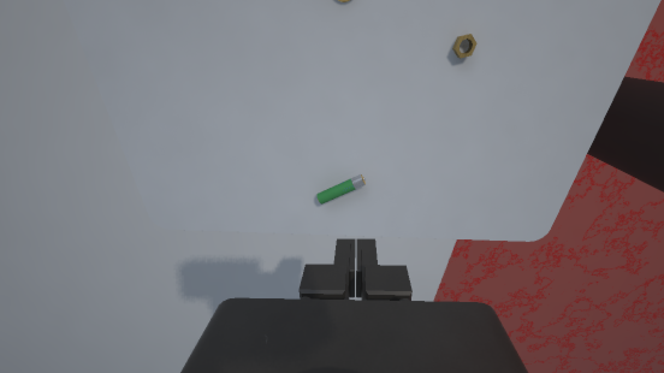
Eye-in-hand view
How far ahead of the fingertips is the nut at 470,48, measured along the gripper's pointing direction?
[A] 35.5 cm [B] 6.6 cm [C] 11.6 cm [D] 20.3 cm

[C]

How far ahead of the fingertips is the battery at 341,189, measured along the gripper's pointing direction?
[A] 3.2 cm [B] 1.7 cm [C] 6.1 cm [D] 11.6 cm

[D]

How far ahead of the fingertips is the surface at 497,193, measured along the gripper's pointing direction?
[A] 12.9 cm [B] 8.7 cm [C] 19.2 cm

[A]

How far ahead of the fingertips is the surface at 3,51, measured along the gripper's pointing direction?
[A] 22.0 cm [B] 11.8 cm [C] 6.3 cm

[B]

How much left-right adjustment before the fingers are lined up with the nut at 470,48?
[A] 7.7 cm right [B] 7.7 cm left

[A]

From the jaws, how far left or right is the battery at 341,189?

1.4 cm left.

